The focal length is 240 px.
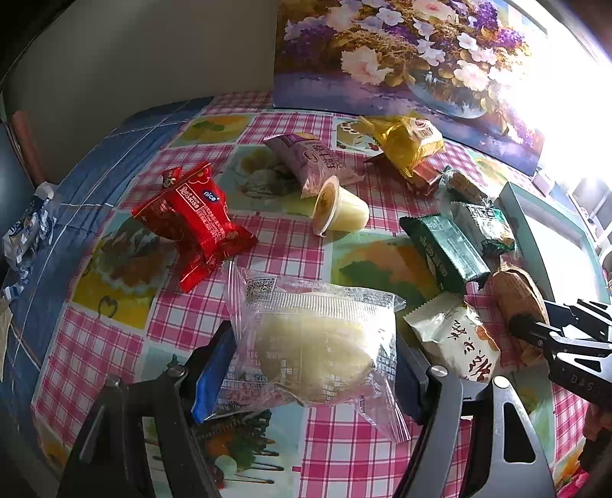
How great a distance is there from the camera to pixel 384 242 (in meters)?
0.195

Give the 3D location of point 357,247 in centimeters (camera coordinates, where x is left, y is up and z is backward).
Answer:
(-4.3, 1.3, -19.1)

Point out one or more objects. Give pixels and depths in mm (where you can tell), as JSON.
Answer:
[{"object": "tan packet", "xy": [516, 295]}, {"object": "red packet", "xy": [191, 218], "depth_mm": 145}, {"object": "clear-wrapped white bun", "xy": [314, 345]}, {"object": "jelly cup", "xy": [340, 211], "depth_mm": 170}, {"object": "pink packet", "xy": [314, 161], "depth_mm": 199}]

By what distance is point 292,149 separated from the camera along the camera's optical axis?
21.2cm

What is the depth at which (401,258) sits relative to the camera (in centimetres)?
18.7

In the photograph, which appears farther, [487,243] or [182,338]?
[487,243]

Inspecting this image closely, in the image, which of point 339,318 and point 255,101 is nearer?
point 339,318

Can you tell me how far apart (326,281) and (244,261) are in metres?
0.065

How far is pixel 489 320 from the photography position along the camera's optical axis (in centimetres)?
15.5

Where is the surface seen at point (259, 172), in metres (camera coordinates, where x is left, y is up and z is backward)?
(0.051, 0.100, -0.243)

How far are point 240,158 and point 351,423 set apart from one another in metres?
0.285

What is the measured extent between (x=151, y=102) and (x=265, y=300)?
674 mm

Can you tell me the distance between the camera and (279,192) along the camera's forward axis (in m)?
0.224

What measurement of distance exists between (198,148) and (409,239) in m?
0.291

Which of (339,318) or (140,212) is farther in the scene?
(140,212)

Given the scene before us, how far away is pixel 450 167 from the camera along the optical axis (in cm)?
25.3

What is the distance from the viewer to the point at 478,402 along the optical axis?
0.053 meters

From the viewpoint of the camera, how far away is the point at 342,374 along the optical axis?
8.7 centimetres
